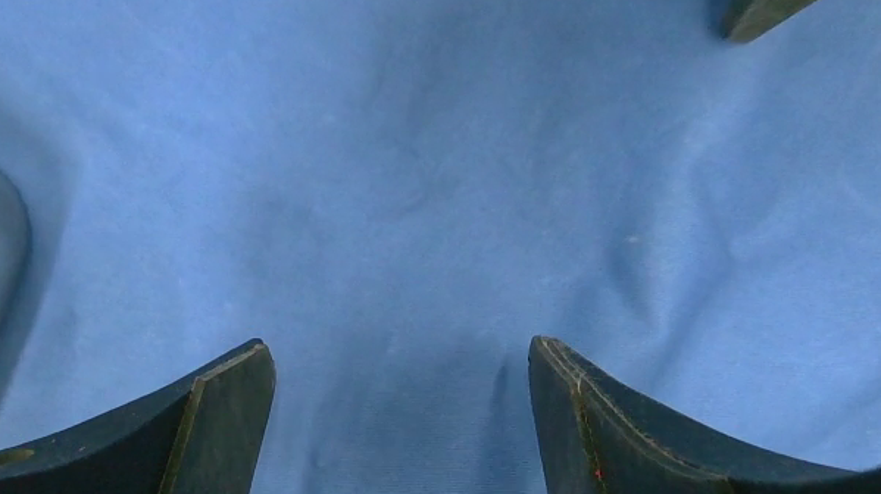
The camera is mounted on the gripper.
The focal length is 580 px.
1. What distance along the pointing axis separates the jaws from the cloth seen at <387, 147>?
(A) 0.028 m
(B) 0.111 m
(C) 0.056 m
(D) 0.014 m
(C) 0.056 m
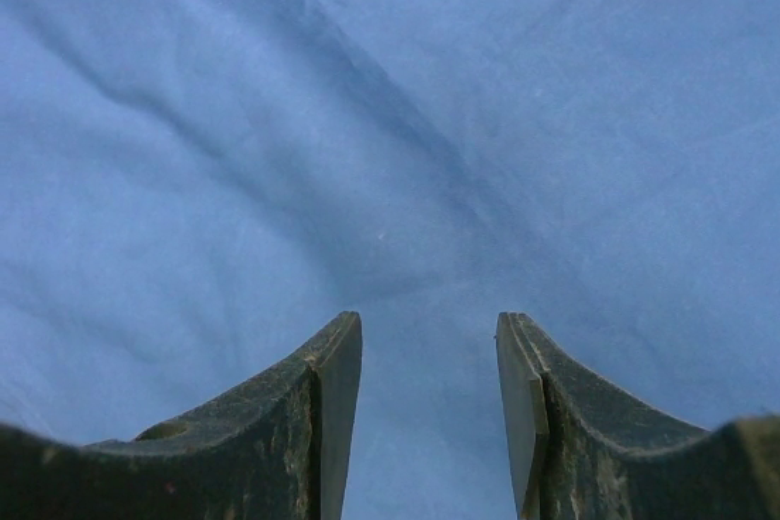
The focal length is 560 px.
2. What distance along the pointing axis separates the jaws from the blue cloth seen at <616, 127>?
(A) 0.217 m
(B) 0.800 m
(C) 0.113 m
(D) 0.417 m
(C) 0.113 m
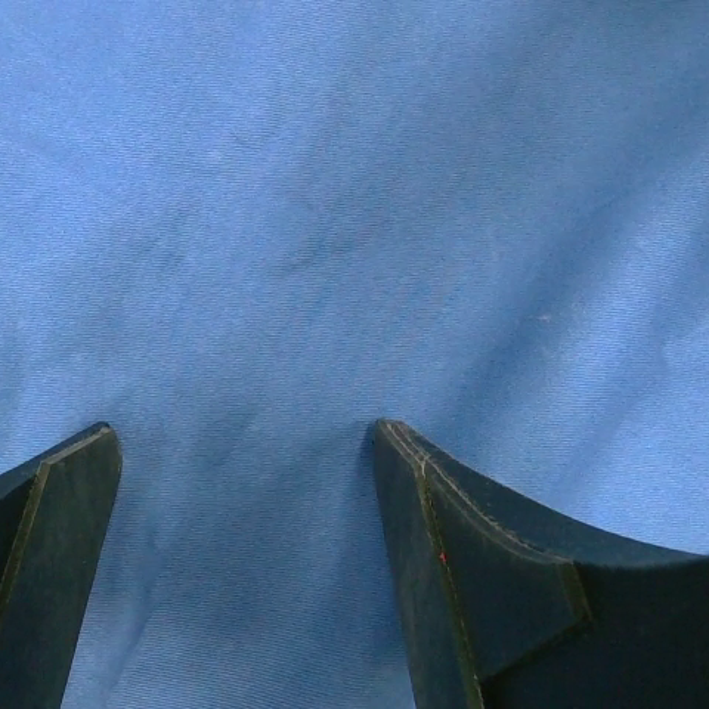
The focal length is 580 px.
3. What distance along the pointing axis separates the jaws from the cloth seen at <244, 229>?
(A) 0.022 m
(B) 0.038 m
(B) 0.038 m
